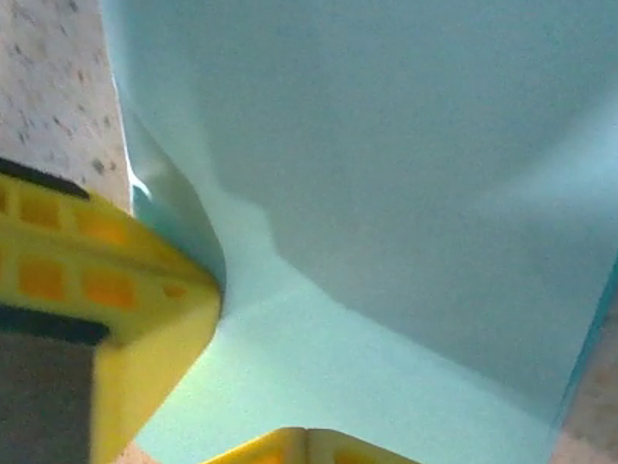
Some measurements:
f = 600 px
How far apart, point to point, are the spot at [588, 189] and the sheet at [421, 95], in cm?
2.9

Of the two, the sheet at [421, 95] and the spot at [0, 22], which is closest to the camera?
sheet at [421, 95]

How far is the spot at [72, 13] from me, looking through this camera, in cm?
13.4

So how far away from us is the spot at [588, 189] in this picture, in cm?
8.6

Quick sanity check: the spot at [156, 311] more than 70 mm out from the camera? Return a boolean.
true

